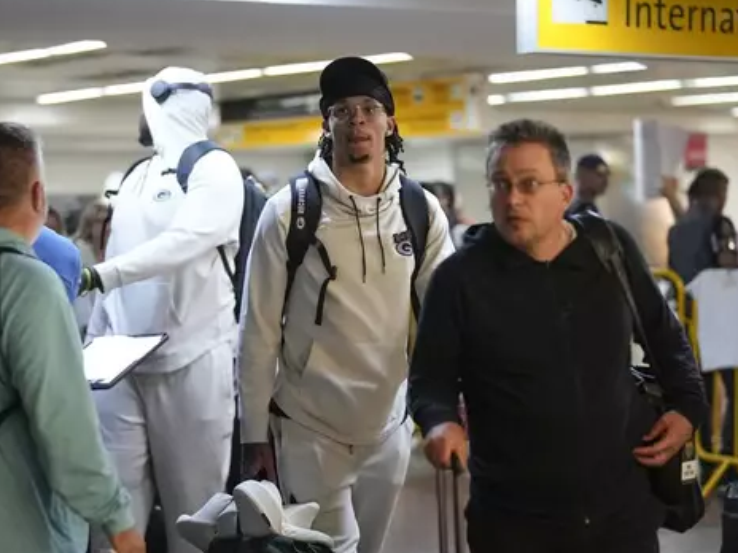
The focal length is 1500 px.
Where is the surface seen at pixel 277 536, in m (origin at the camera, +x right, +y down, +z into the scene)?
(-0.25, 0.72, 4.16)

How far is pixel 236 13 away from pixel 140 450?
13.4 feet

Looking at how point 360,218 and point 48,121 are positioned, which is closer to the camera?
point 360,218

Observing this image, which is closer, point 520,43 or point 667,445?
point 667,445

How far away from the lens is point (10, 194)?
12.0 feet

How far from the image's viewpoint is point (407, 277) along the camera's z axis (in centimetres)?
478

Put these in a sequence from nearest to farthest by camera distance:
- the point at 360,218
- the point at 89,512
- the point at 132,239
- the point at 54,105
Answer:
the point at 89,512 < the point at 360,218 < the point at 132,239 < the point at 54,105

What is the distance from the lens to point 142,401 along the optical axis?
5808mm

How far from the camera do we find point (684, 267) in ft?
35.2

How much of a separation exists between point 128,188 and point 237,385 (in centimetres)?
144

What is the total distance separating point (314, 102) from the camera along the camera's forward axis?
64.8ft

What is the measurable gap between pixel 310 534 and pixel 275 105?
16801 mm

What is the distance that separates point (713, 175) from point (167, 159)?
20.1 ft

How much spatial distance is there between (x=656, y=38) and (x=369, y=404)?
96.3 inches

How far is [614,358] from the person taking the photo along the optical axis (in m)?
3.87

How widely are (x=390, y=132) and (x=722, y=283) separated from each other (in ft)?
16.6

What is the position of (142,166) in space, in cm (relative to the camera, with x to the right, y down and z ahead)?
(-91, -45, 603)

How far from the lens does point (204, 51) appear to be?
14.9 meters

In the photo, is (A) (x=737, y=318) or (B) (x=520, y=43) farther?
(A) (x=737, y=318)

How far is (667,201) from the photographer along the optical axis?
40.1ft

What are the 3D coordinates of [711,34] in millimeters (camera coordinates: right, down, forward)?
(1484, -1050, 6459)

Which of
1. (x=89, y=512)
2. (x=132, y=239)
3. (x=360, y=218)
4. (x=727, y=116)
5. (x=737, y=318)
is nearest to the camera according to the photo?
(x=89, y=512)

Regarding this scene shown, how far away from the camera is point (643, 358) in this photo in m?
4.22
